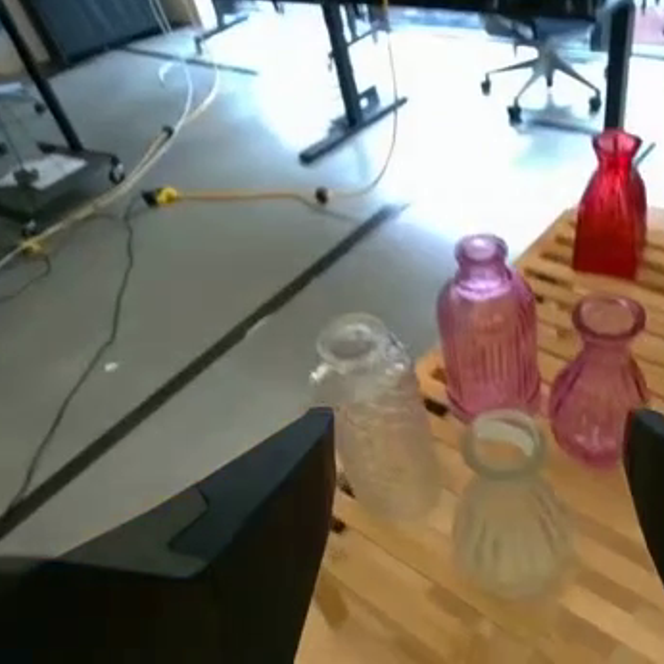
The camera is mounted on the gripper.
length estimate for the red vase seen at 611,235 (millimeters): 113
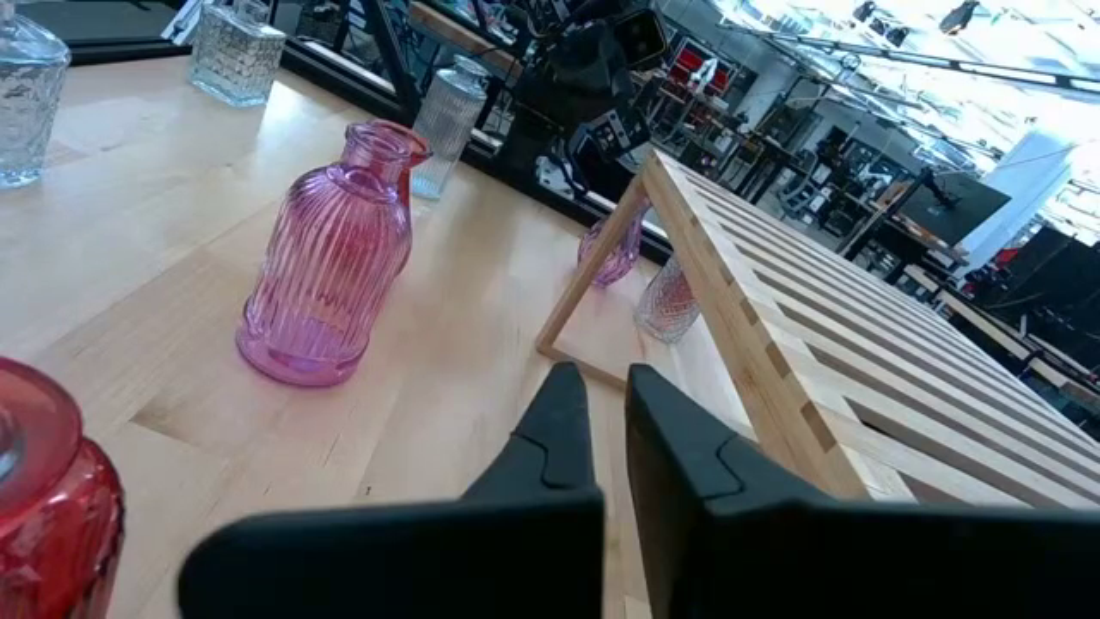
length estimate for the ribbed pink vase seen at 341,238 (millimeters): 135
